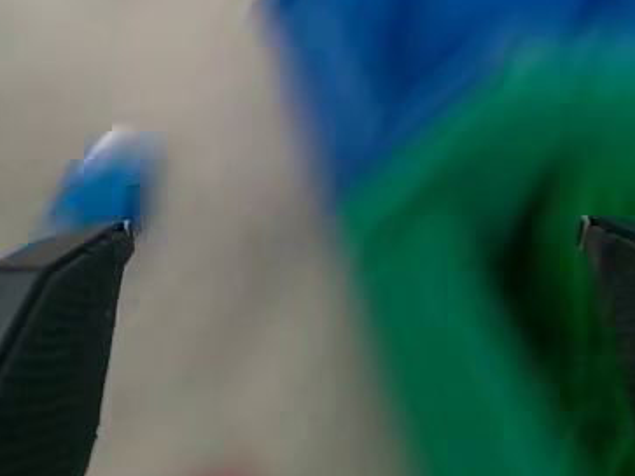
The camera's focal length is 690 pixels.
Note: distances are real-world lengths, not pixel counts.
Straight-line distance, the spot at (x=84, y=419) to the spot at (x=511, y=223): 13cm.
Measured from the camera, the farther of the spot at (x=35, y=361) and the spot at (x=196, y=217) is the spot at (x=196, y=217).
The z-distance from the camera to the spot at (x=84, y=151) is 24cm.
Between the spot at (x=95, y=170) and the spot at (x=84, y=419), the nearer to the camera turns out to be the spot at (x=84, y=419).
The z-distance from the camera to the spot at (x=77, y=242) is 9cm.
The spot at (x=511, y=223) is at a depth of 18cm.
